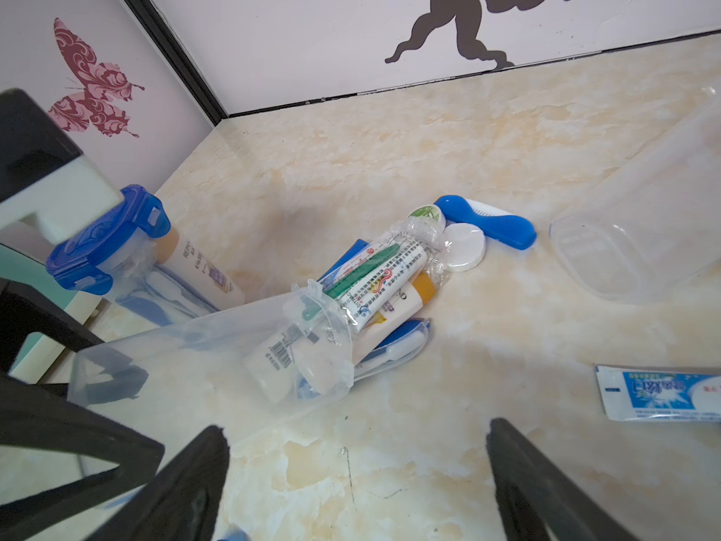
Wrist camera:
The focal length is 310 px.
In this image, the skinny toothpaste tube at (641, 394) sits on the gripper's right.
The fingertips would draw even with the skinny toothpaste tube at (641, 394) after a forward move of 6 centimetres.
